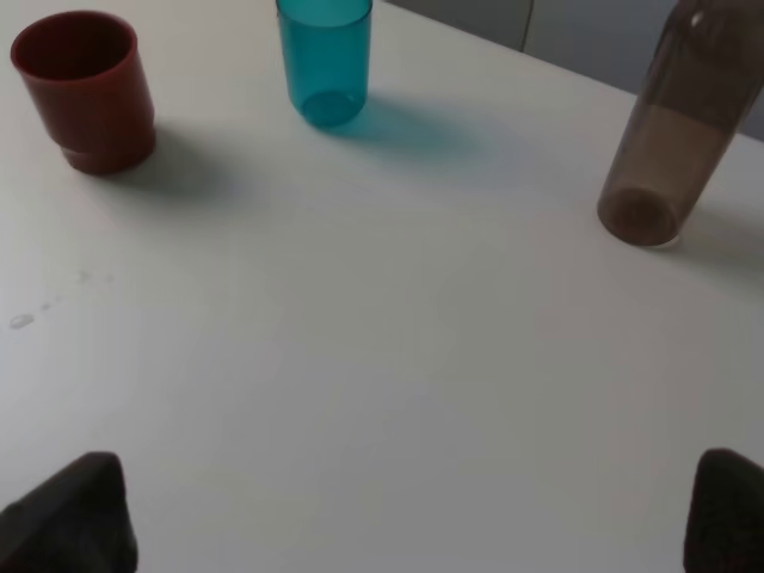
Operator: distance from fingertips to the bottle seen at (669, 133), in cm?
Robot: 37.6 cm
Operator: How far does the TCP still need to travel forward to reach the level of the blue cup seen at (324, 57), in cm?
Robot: 44.6 cm
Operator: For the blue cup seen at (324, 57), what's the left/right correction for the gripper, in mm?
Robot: left 32 mm
